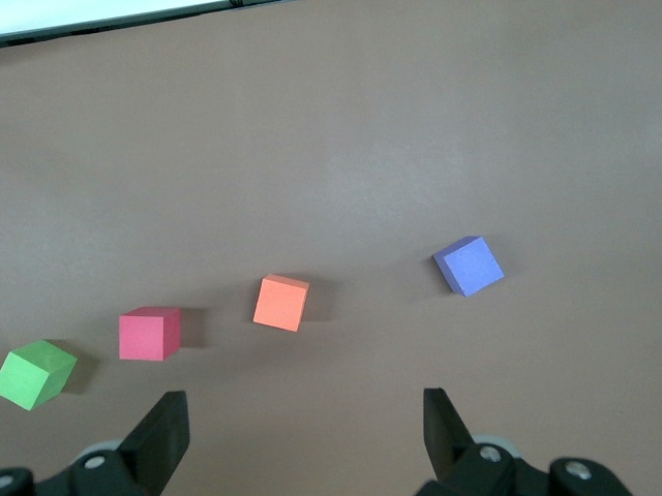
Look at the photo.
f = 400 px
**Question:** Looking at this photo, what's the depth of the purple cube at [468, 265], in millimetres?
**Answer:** That's 524mm.

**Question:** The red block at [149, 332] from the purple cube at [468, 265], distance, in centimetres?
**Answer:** Around 42.8cm.

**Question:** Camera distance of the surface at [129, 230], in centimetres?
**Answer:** Roughly 58.1cm.

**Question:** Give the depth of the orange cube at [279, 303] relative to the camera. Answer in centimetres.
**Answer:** It's about 52.6cm away.

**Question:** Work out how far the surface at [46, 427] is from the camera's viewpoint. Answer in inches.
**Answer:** About 23.7in from the camera.

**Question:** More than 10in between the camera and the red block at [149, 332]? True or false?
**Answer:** true

